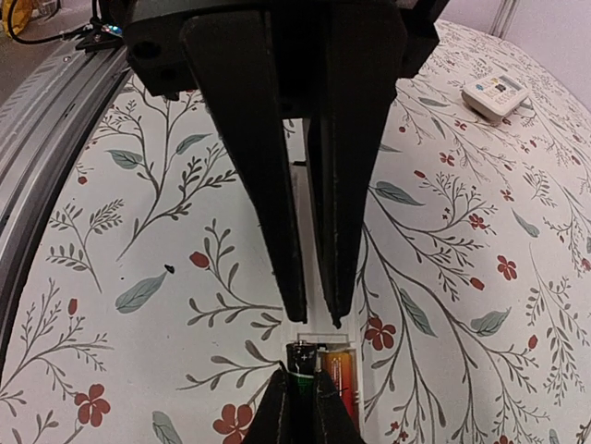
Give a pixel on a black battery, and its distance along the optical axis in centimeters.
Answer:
[302,357], 9.1 centimeters

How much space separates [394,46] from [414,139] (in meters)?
0.173

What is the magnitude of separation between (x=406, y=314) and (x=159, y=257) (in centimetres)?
12.3

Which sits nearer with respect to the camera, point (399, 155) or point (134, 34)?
point (134, 34)

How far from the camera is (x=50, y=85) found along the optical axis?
0.790 feet

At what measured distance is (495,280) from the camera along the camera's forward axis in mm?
154

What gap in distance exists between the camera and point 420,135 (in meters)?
0.228

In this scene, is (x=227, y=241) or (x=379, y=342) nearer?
(x=379, y=342)

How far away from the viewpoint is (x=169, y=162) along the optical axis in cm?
18.5

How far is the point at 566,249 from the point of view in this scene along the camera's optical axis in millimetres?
174

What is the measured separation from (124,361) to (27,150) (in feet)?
0.642

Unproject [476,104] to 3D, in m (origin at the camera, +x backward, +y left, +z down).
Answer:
(-0.256, -0.173, -0.111)

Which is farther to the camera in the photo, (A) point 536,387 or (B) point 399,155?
(B) point 399,155

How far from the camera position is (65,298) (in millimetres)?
124

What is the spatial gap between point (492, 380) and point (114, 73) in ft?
1.267

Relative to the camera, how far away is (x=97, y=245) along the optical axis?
0.144 metres

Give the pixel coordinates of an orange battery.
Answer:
(339,371)

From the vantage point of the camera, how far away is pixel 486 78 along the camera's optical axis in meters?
0.283

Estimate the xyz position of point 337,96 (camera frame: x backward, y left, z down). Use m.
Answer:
(-0.067, -0.009, -0.028)
